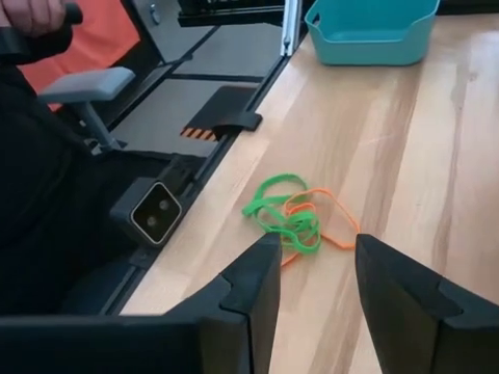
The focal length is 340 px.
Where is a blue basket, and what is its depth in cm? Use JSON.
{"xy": [367, 31], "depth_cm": 47.3}
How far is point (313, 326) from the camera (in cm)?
23.1
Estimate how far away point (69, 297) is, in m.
0.54
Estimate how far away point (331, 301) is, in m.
0.24
